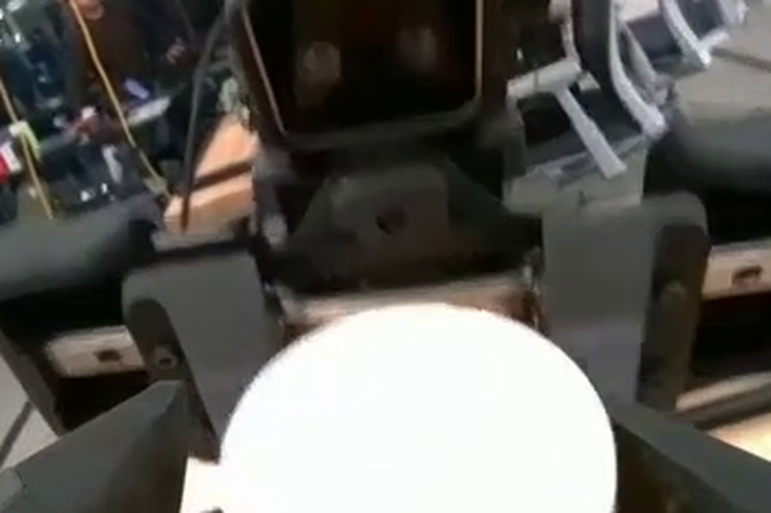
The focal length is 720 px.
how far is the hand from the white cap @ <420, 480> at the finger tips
0.029 meters away.

